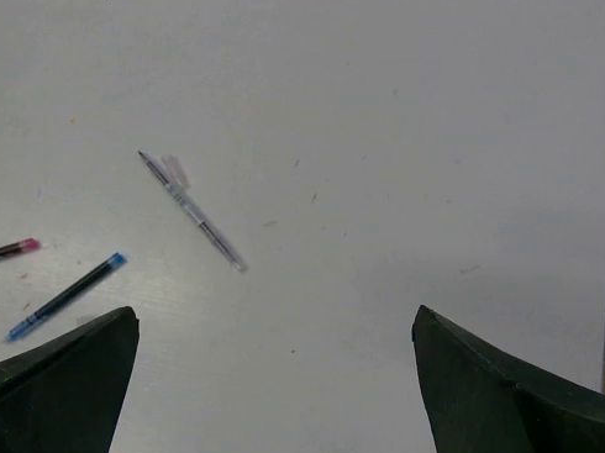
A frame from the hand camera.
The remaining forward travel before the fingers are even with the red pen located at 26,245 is 8 in.
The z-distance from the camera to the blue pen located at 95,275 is 16 in.
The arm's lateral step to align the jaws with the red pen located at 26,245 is 9 in to the left.
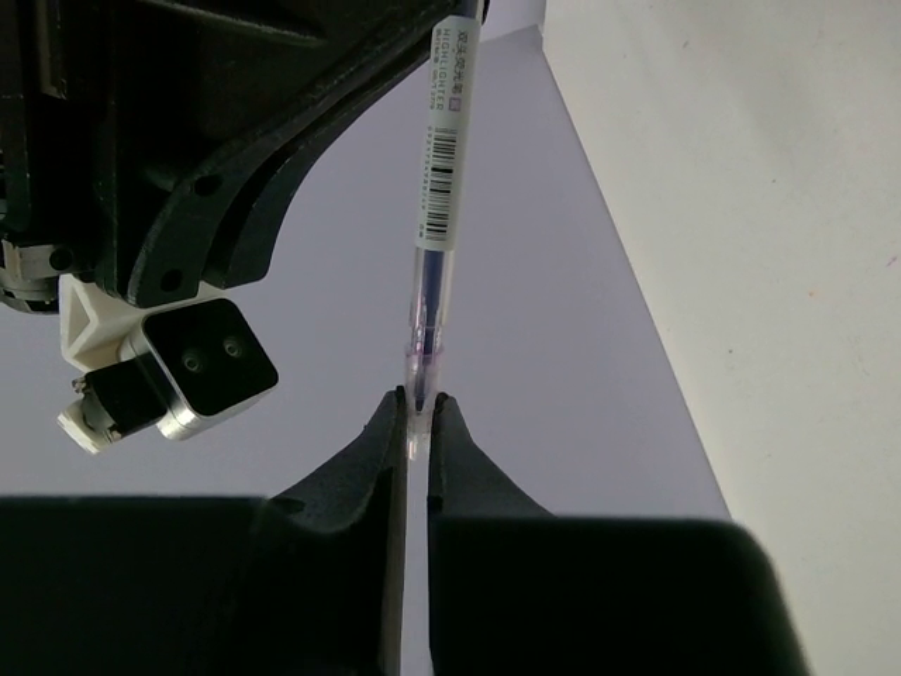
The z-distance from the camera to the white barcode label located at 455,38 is 4 in.
